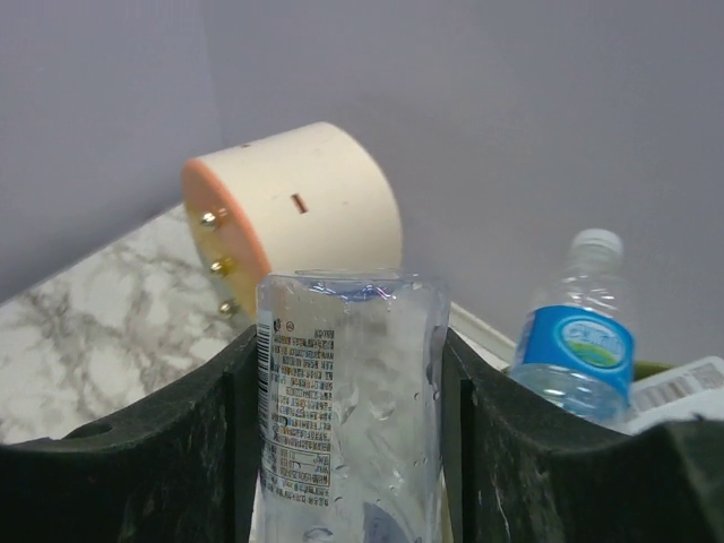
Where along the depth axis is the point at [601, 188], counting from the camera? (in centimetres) That's 48.5 cm.
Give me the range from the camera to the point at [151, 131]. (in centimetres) I'd estimate 77.0 cm.
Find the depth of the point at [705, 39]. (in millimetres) It's about 367 mm away.
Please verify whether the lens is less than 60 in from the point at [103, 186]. Yes.
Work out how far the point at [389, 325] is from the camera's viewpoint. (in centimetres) 11.7 cm, roughly.
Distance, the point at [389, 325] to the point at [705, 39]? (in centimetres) Just about 40.7 cm.
